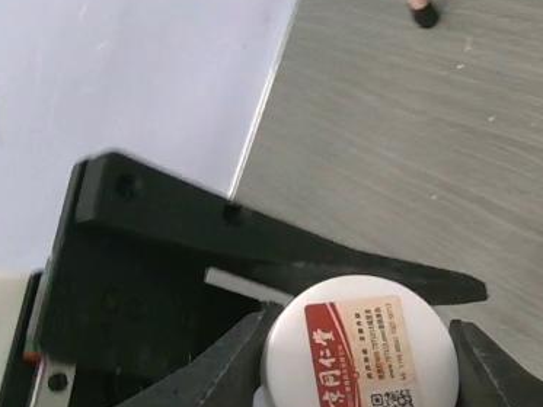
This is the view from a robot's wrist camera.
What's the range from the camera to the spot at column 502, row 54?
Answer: 44 cm.
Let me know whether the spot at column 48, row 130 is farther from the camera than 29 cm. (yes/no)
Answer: Yes.
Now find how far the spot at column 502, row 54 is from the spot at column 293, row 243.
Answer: 31 cm.
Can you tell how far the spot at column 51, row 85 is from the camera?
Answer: 65 cm.
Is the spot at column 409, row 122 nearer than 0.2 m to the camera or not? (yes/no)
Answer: No.
